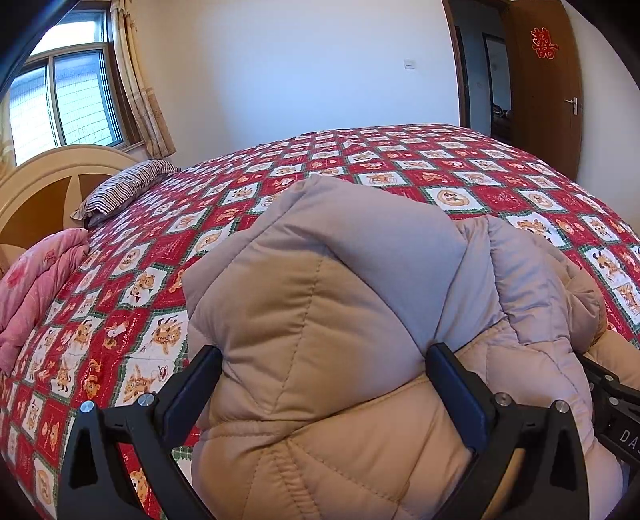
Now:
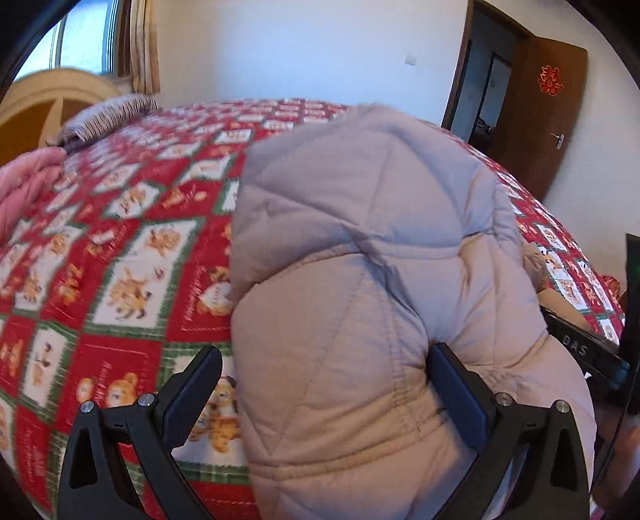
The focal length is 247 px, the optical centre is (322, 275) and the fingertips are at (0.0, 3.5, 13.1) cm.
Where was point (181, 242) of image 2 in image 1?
[182, 337]
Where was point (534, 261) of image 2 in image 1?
[588, 303]
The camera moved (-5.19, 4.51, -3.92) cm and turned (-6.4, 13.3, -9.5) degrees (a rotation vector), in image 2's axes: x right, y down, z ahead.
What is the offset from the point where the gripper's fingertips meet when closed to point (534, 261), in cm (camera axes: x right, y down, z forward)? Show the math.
In image 1: (588, 303)
Lens distortion: too large to triangulate
Depth ≈ 15.4 cm
Right of the camera ≈ 18.3 cm
Down from the camera ≈ -1.3 cm
From the fingertips = (right, down, depth) - fingertips = (18.3, -1.3, 15.4) - (0.0, 3.5, 13.1) = (18.3, -4.8, 2.3) cm
Would the fingertips close on that exact spot? no
